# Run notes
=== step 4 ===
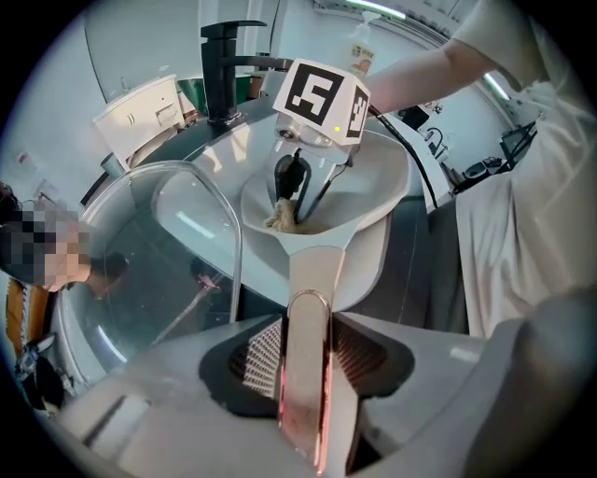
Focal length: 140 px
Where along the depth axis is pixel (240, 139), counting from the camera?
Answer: That's 22 cm.
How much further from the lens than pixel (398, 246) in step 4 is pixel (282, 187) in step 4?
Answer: 3 cm.
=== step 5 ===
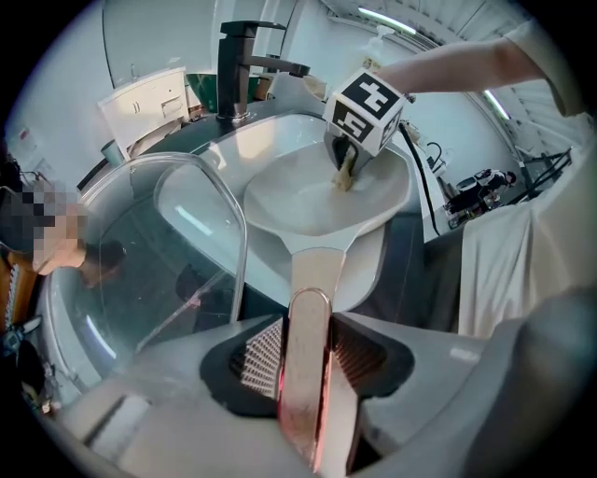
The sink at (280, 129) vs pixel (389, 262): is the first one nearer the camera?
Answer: no
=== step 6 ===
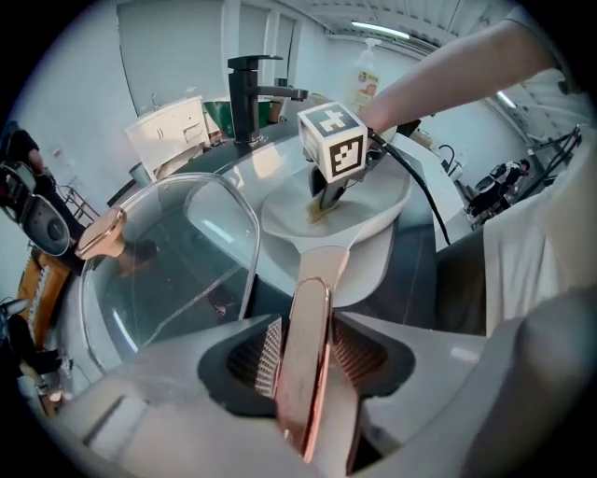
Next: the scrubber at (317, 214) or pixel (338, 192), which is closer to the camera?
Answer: Pixel (338, 192) is the nearer one.
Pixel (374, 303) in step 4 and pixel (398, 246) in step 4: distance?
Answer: Straight line: 9 cm.
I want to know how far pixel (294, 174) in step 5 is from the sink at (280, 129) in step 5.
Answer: I'd say 12 cm.
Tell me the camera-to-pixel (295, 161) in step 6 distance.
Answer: The depth is 36 cm.
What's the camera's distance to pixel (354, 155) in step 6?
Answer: It's about 16 cm away.
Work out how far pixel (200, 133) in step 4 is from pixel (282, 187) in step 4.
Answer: I get 19 cm.
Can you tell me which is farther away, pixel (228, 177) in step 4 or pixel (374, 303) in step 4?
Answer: That's pixel (228, 177) in step 4.
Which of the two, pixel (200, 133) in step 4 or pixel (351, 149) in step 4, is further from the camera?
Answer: Pixel (200, 133) in step 4 is more distant.
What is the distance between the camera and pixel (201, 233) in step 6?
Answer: Somewhere near 15 cm.
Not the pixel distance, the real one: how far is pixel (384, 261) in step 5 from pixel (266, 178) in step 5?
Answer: It comes to 29 cm.
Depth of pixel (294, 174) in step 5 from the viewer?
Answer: I'd estimate 32 cm.
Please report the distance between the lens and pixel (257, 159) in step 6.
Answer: It's roughly 26 cm from the lens.
